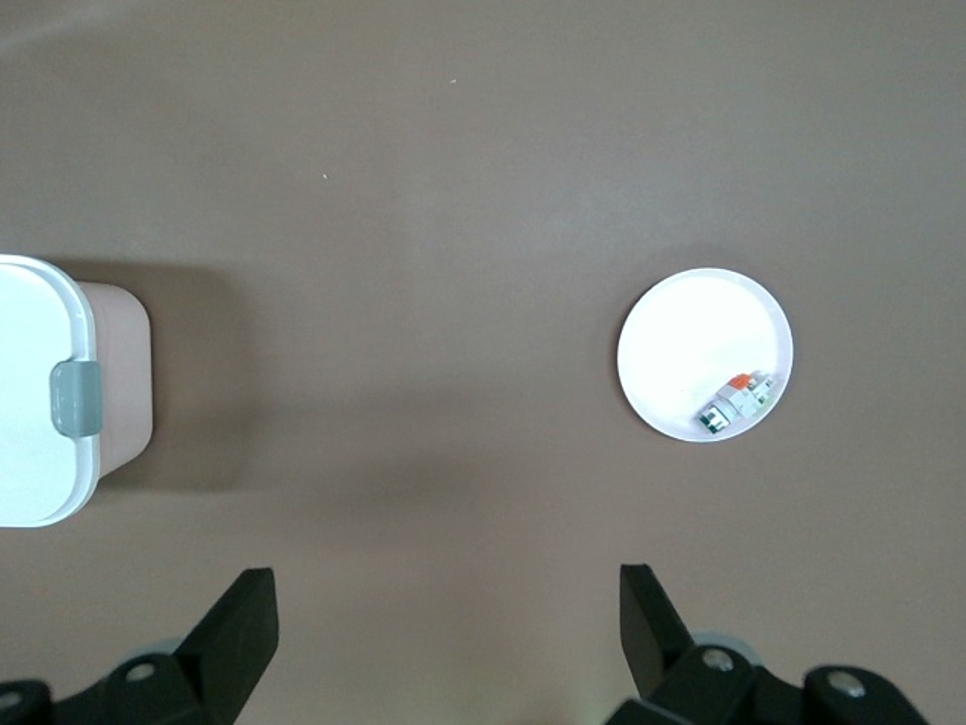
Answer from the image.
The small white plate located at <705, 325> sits 622 mm from the camera.
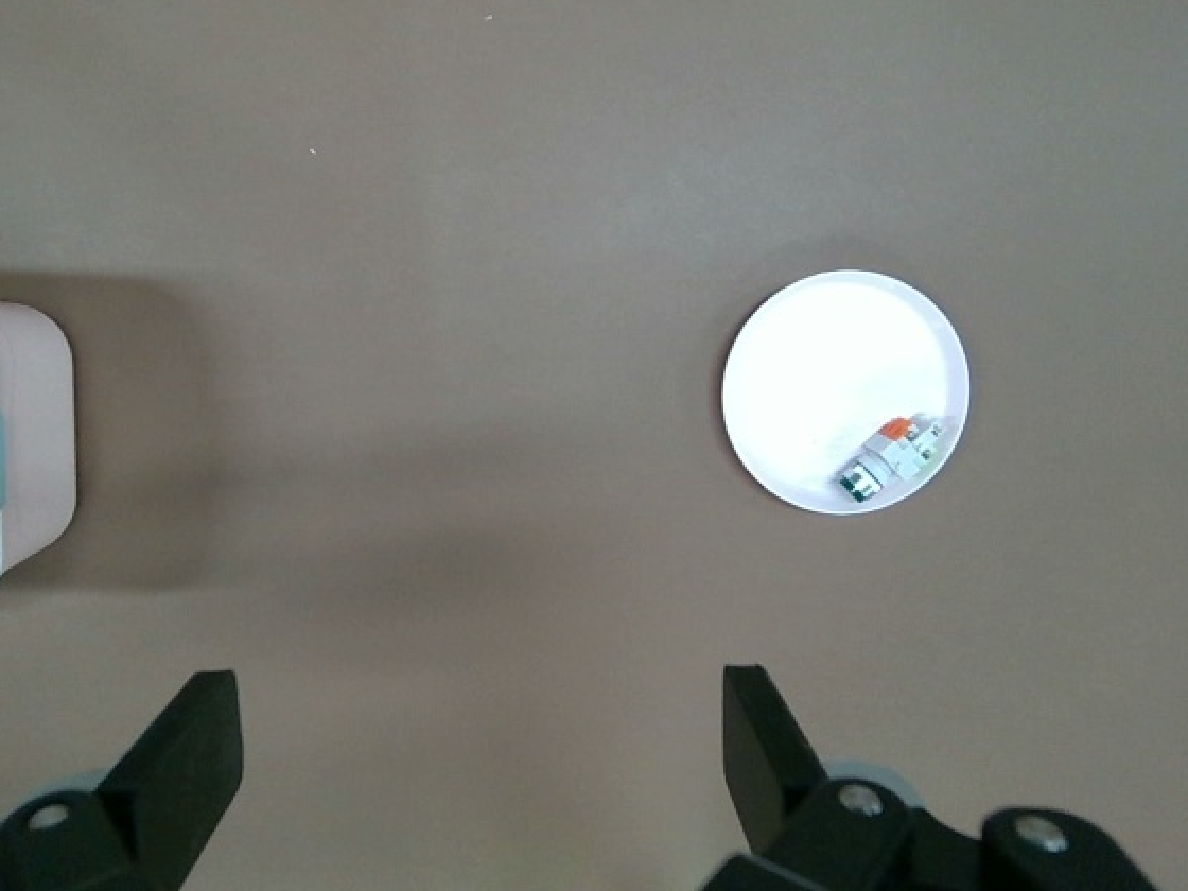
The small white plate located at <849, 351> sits 624 mm from the camera.
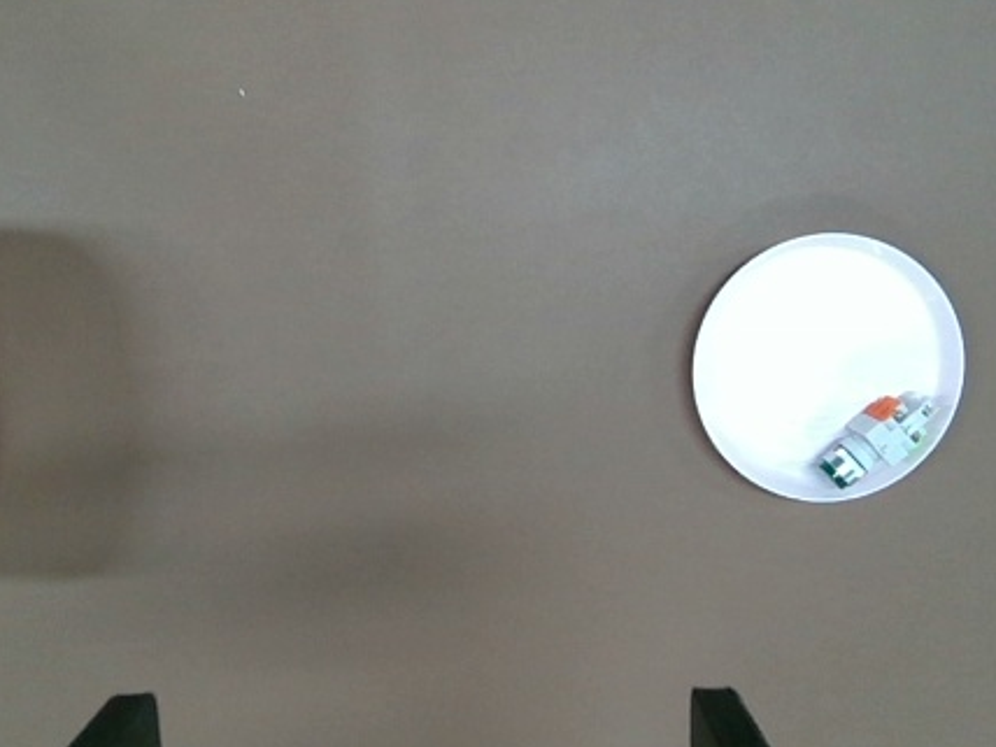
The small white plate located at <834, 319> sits 620 mm from the camera.
